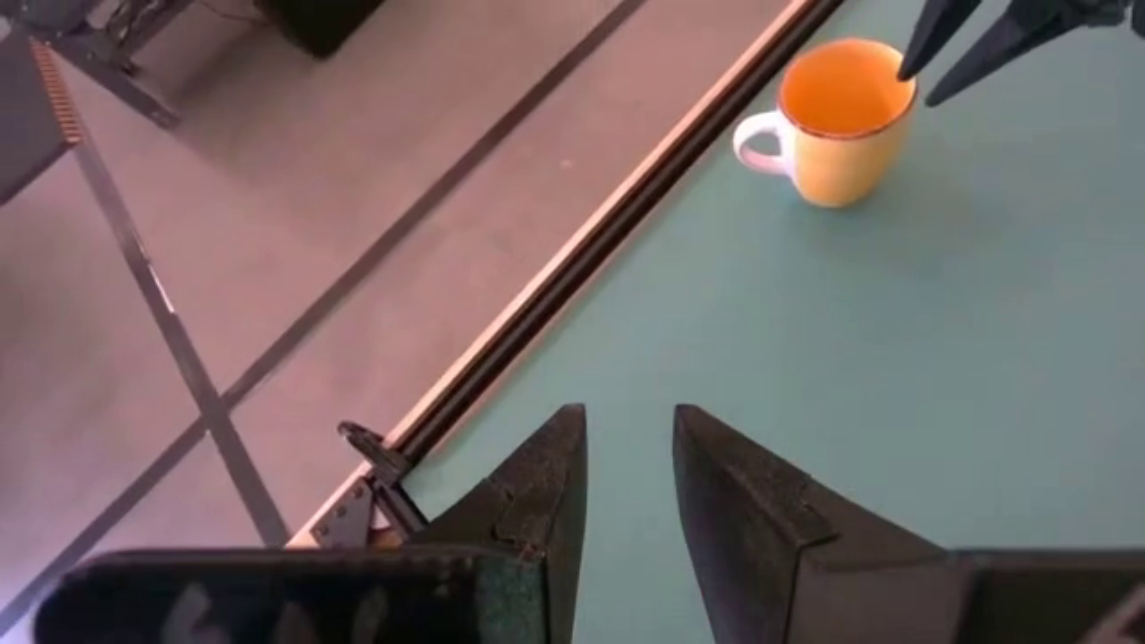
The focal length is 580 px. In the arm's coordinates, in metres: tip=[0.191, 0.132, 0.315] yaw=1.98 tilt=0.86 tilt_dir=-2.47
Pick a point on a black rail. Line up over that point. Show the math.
Black rail: at (591, 251)
Going straight down, the gripper lands at: (733, 566)
Error right in the picture ≈ -0.090 m
Error up in the picture ≈ 0.256 m
Picture right, in the arm's axes = (cos(yaw), sin(yaw)) = (cos(1.98), sin(1.98)) = (-0.398, 0.917)
Picture up, in the arm's axes = (-sin(yaw), cos(yaw)) = (-0.917, -0.398)
Move = error right × picture right + error up × picture up = -0.090 × (-0.398, 0.917) + 0.256 × (-0.917, -0.398) = (-0.199, -0.184) m
Goal = tip + move = (0.191, 0.132) + (-0.199, -0.184) = (-0.008, -0.052) m
Length of the move = √((-0.199)² + (-0.184)²) = 0.271 m
Already lined up (within 0.02 m)? 0.271 ≥ 0.02, so no
